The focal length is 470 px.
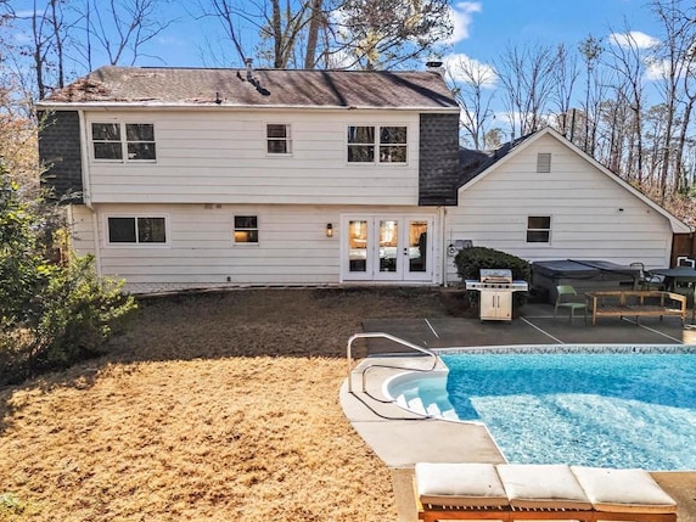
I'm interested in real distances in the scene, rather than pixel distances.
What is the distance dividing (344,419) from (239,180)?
384 inches

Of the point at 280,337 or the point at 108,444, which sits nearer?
the point at 108,444

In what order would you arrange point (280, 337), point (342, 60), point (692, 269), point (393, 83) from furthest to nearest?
point (342, 60)
point (393, 83)
point (692, 269)
point (280, 337)

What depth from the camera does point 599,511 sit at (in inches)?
141

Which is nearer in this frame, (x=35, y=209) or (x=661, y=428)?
(x=661, y=428)

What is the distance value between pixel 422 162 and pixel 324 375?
8.50 m

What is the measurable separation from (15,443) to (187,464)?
2.17 m

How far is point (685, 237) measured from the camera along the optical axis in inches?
607

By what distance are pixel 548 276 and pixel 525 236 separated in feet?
6.75

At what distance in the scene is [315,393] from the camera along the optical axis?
6879mm

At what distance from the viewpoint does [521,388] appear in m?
8.02

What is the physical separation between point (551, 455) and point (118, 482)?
16.3ft

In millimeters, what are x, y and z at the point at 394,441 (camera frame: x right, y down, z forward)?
(543, 2077, 5366)

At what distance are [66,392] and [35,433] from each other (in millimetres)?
1352

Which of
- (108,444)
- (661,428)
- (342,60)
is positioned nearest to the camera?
(108,444)

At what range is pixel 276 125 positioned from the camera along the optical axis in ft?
46.0

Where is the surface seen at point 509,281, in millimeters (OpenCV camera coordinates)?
(3796, 488, 10939)

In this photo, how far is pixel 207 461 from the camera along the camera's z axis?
498cm

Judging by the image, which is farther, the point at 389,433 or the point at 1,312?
the point at 1,312

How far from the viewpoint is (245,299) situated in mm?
13559

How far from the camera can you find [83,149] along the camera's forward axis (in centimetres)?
1374

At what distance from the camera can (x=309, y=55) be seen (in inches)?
884

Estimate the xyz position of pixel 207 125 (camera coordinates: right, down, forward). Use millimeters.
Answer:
(-4088, -3935, 13821)
